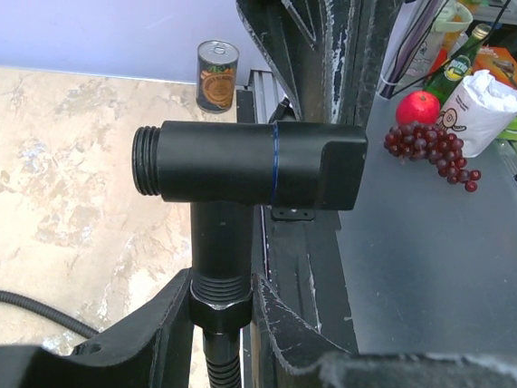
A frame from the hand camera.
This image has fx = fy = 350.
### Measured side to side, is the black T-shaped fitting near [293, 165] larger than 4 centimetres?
Nope

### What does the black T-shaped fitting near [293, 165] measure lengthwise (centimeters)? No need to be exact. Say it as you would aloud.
Six centimetres

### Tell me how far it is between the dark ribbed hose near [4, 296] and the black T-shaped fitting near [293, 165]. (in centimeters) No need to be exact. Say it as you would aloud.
Forty-eight centimetres

